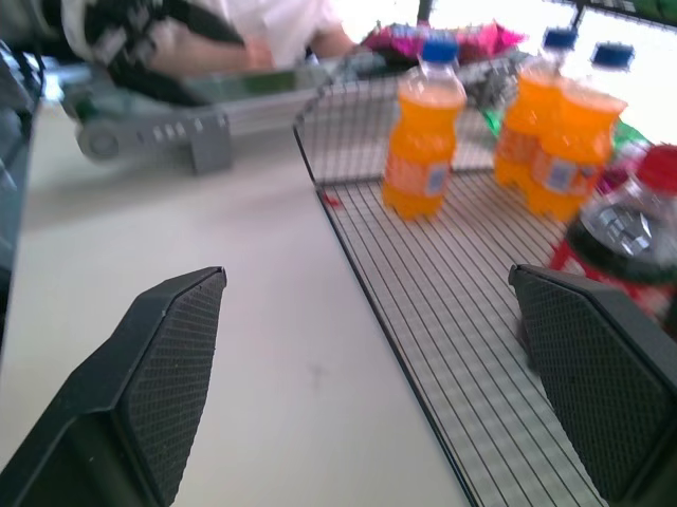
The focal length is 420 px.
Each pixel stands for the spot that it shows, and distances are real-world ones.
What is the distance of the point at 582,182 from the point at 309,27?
65.2cm

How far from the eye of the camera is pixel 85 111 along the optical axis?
0.412 metres

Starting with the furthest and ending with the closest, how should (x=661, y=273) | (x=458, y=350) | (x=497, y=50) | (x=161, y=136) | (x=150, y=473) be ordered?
(x=497, y=50)
(x=161, y=136)
(x=458, y=350)
(x=661, y=273)
(x=150, y=473)

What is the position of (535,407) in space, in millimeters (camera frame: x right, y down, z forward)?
(126, 96, 259)

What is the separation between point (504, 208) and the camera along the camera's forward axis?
16.87 inches

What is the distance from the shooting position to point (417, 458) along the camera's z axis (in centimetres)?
23.0

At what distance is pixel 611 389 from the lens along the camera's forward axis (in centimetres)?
6.5

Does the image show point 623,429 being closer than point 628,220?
Yes

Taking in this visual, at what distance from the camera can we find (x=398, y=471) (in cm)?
22.4

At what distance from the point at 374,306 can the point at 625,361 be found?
0.824ft

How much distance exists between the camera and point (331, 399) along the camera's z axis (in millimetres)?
255

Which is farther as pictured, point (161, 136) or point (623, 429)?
point (161, 136)

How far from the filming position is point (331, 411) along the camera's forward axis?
250mm

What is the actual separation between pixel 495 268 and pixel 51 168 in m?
0.468

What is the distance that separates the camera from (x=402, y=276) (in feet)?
1.131

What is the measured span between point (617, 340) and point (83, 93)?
50.8 centimetres

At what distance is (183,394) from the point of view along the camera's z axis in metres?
0.074

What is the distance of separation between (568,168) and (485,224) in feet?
0.285

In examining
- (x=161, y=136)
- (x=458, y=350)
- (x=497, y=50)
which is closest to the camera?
(x=458, y=350)

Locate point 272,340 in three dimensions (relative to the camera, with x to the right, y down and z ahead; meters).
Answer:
(-0.042, 0.060, 0.287)

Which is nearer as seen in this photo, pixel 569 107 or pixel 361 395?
pixel 361 395

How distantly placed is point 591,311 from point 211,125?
411 millimetres

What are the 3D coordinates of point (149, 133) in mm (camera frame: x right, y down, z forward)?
(-174, -112, 390)
